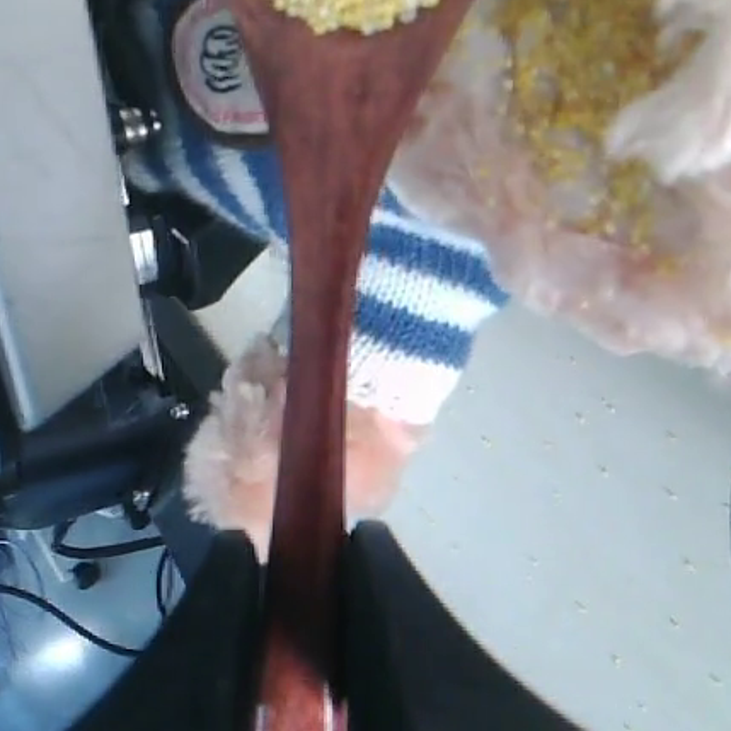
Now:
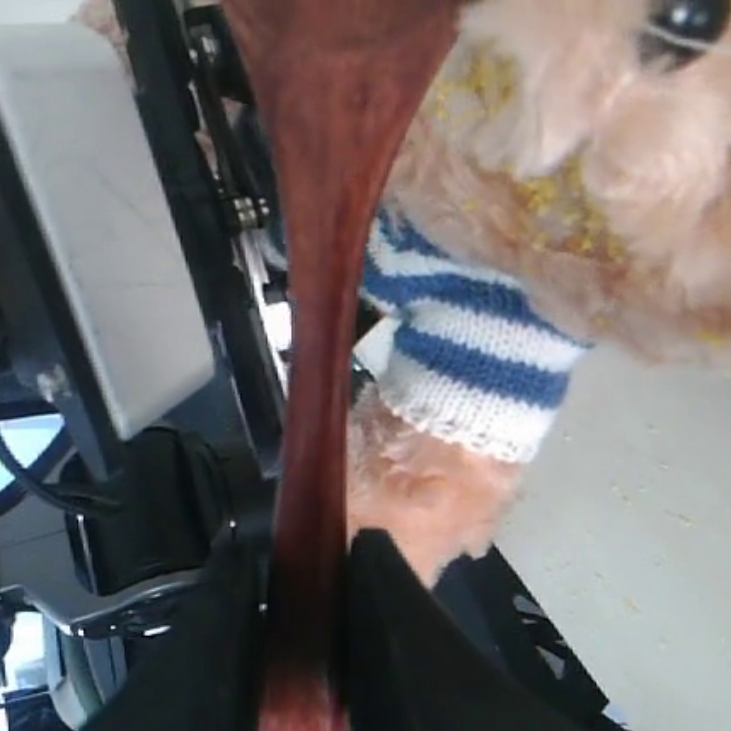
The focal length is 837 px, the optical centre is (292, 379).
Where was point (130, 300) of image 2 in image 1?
[61, 262]
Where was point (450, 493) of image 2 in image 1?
[362, 458]
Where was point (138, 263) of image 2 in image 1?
[72, 211]
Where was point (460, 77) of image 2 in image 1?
[488, 14]
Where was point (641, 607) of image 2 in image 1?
[428, 511]
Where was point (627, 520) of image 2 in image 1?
[423, 433]
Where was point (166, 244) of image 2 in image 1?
[104, 185]
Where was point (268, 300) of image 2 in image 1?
[124, 218]
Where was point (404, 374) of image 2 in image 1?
hidden
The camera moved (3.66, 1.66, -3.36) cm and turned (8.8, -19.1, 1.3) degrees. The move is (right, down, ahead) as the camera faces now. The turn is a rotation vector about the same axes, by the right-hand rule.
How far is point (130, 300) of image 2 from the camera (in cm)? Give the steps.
In image 1: (61, 262)
Lens distortion: small
Corrected for the turn = (61, 262) rotated by (-8.8, 19.1, -1.3) degrees = (346, 396)
Shift in x = 346 - 130 = 216 px
Pixels from centre = 346 - 292 = 54 px
Depth = (focal length * move right - pixels from centre * move ahead) / shift = (837 * 3.66 - 54 * (-3.36)) / 216 = (3063.42 - (-181.44)) / 216 = 3244.86 / 216 = 15.0 cm
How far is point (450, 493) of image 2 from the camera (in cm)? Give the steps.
In image 1: (362, 458)
Lens distortion: small
Corrected for the turn = (362, 458) rotated by (-8.8, 19.1, -1.3) degrees = (673, 600)
Shift in x = 673 - 450 = 223 px
Pixels from centre = 673 - 292 = 381 px
Depth = (focal length * move right - pixels from centre * move ahead) / shift = (837 * 3.66 - 381 * (-3.36)) / 223 = (3063.42 - (-1280.16)) / 223 = 4343.58 / 223 = 19.5 cm
